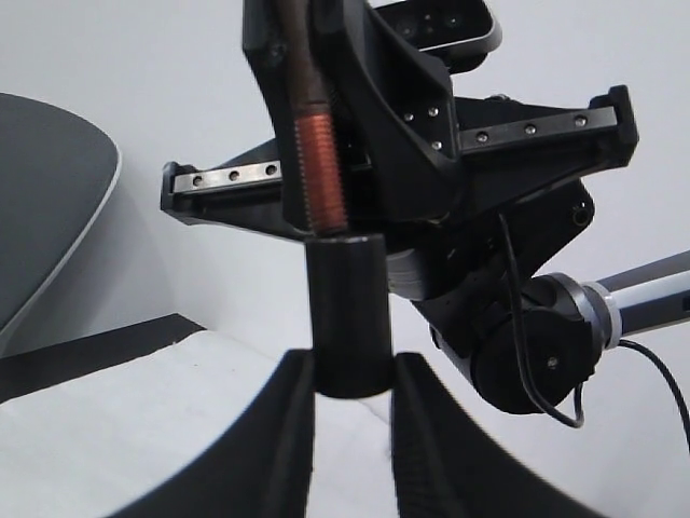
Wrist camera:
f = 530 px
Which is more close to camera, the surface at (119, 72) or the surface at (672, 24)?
The surface at (672, 24)
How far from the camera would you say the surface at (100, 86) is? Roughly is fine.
82 centimetres
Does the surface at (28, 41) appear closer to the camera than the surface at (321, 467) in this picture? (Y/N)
N
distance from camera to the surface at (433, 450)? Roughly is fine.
8 centimetres
